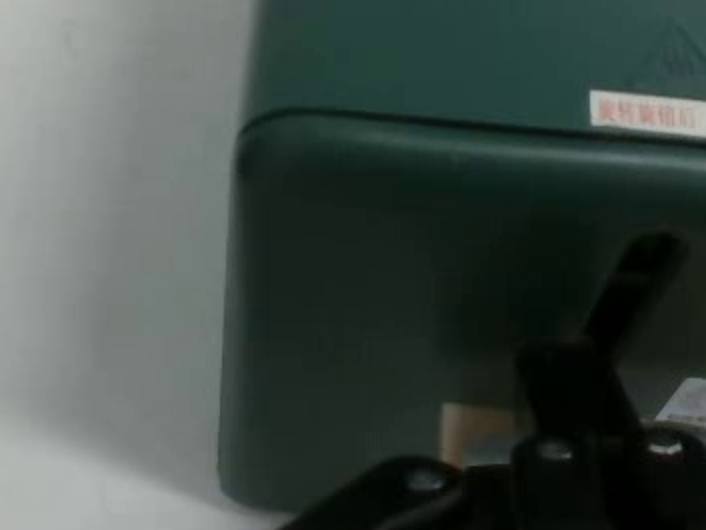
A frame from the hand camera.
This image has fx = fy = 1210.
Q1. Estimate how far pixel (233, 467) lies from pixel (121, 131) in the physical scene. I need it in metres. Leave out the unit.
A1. 0.127

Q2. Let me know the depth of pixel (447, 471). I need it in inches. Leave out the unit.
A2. 5.7

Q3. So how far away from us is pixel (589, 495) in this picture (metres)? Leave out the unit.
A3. 0.132

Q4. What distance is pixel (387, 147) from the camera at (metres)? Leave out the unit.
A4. 0.168

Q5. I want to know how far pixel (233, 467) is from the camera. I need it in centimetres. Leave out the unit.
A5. 27.5

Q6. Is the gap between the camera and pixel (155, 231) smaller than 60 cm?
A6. Yes

